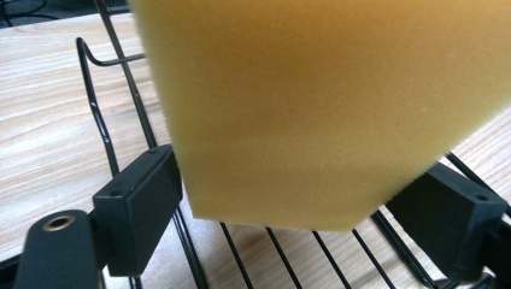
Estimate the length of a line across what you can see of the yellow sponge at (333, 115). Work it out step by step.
Real span ≈ 5.6 cm
Edges: (165, 115), (492, 115)
Span in the image = 492 - 165 = 327 px
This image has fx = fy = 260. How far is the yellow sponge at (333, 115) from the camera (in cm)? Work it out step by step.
Depth = focal length × real span / span in the image = 260 × 5.6 / 327 = 4.5 cm
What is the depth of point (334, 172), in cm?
6.1
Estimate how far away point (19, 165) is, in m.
0.157
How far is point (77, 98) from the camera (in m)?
0.189
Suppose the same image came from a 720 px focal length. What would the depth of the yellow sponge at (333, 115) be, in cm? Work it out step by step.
Depth = focal length × real span / span in the image = 720 × 5.6 / 327 = 12.3 cm
